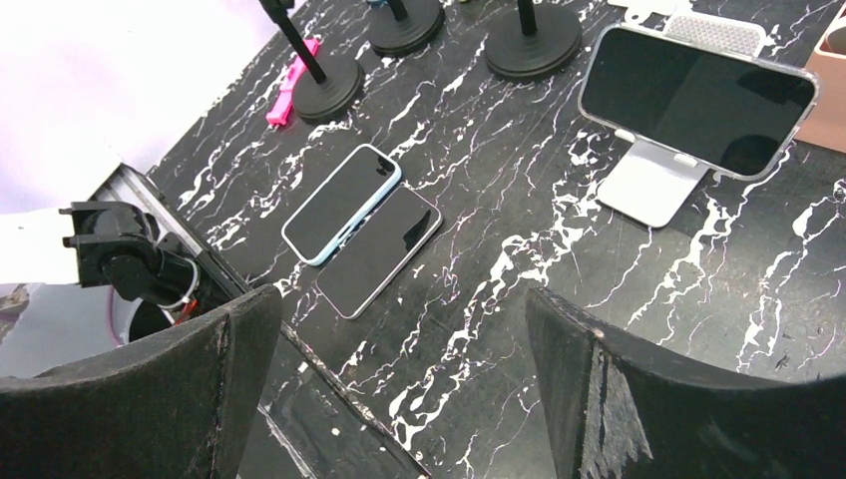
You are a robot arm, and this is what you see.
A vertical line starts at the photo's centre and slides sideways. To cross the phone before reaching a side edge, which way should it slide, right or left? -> Right
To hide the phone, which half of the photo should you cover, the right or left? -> Right
